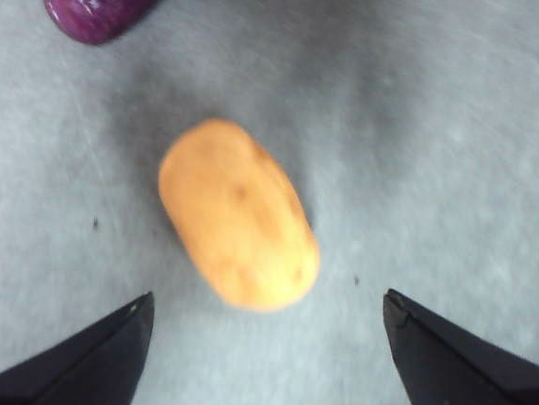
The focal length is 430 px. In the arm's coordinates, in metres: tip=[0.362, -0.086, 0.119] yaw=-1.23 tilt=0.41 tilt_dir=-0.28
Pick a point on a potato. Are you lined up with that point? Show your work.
Potato: at (239, 216)
Where the gripper would land: (239, 277)
Gap right in the image ≈ -0.001 m
Gap up in the image ≈ 0.027 m
Image right, in the arm's axes = (cos(yaw), sin(yaw)) = (cos(-1.23), sin(-1.23)) = (0.334, -0.942)
Image up, in the arm's axes = (-sin(yaw), cos(yaw)) = (0.942, 0.334)
Move = gap right · image right + gap up · image up = -0.001 · (0.334, -0.942) + 0.027 · (0.942, 0.334) = (0.025, 0.010) m
Goal = tip + move = (0.362, -0.086) + (0.025, 0.010) = (0.387, -0.076) m
Distance to move = √(0.025² + 0.010²) = 0.027 m
Lined up (within 0.02 m)? 0.027 ≥ 0.02, so no
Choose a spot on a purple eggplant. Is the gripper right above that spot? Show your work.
Purple eggplant: at (99, 10)
Where the gripper would land: (239, 277)
Gap right in the image ≈ -0.058 m
Gap up in the image ≈ 0.117 m
Image right, in the arm's axes = (cos(yaw), sin(yaw)) = (cos(-1.23), sin(-1.23)) = (0.334, -0.942)
Image up, in the arm's axes = (-sin(yaw), cos(yaw)) = (0.942, 0.334)
Move = gap right · image right + gap up · image up = -0.058 · (0.334, -0.942) + 0.117 · (0.942, 0.334) = (0.091, 0.094) m
Goal = tip + move = (0.362, -0.086) + (0.091, 0.094) = (0.453, 0.008) m
Distance to move = √(0.091² + 0.094²) = 0.131 m
Lined up (within 0.02 m)? 0.131 ≥ 0.02, so no
